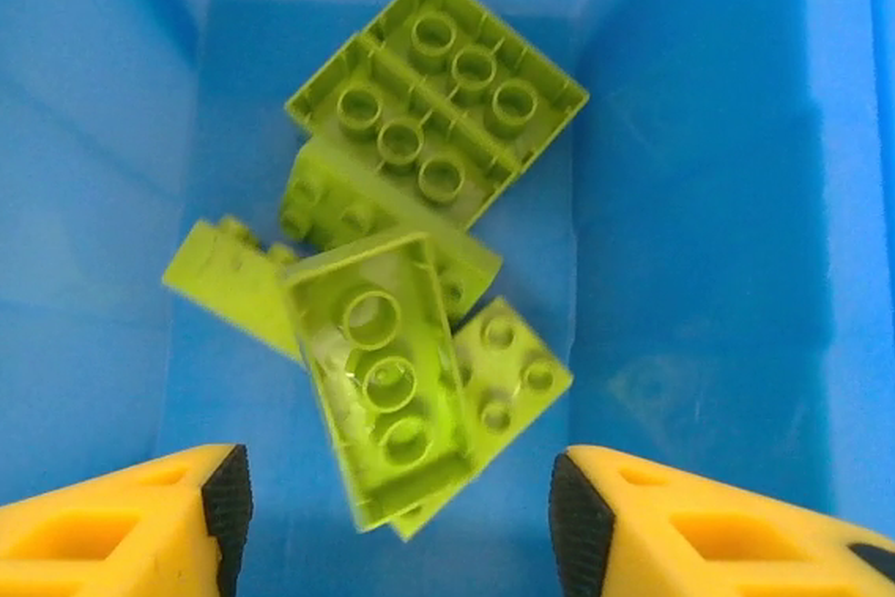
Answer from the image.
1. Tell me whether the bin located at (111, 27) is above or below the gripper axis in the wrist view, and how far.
Roughly 2.2 inches up.
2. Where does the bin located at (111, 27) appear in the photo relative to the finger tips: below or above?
In the photo, the bin located at (111, 27) is above the finger tips.
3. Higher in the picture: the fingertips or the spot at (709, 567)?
In the picture, the fingertips appear higher than the spot at (709, 567).
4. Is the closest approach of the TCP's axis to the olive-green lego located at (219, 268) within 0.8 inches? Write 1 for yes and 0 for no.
0
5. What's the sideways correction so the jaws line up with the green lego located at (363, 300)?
It's 0.4 inches left.
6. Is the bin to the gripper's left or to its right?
Looks like left.
